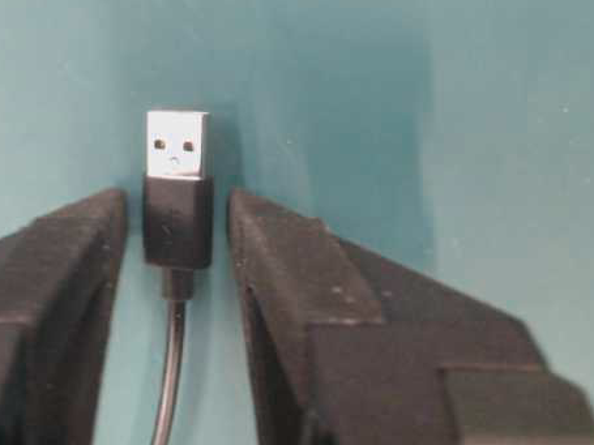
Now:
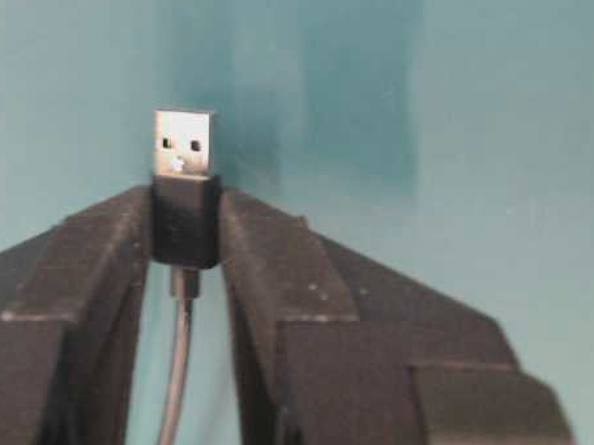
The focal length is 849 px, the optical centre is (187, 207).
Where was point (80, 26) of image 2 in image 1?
out of view
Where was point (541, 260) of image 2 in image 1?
[498, 216]
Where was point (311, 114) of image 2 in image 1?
[230, 78]
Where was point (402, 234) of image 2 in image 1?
[343, 200]
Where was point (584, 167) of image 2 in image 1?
[533, 108]
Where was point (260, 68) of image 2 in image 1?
[170, 33]
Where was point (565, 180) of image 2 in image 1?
[515, 125]
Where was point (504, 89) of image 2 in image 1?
[435, 29]
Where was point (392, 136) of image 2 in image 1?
[319, 94]
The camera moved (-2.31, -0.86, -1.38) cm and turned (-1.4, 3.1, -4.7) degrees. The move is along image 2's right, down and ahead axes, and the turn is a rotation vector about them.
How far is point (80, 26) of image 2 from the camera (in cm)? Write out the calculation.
In image 1: out of view, so can't triangulate
Depth by eye ≈ 17.0 cm
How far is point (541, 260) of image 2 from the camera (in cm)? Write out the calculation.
In image 1: (498, 216)
Lens distortion: small
With the camera's turn undone = (498, 216) rotated by (1.4, -3.1, 4.7) degrees = (446, 218)
Shift in x = 446 − 541 = -95 px
Pixels from centre = 446 − 187 = 259 px
Depth = (focal length × move right − pixels from centre × move ahead) ÷ shift = (849 × (-2.31) − 259 × (-1.38)) ÷ (-95) = (-1961.19 − (-357.42)) ÷ (-95) = -1603.77 ÷ (-95) = 16.9 cm
